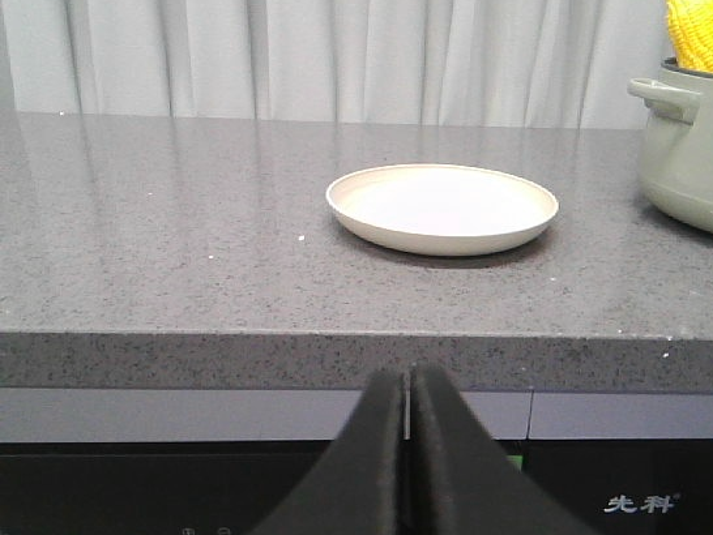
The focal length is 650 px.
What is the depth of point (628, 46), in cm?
95.4
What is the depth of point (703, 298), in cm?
44.9
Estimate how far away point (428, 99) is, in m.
0.987
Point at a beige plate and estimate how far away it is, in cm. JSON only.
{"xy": [443, 206], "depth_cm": 59.3}
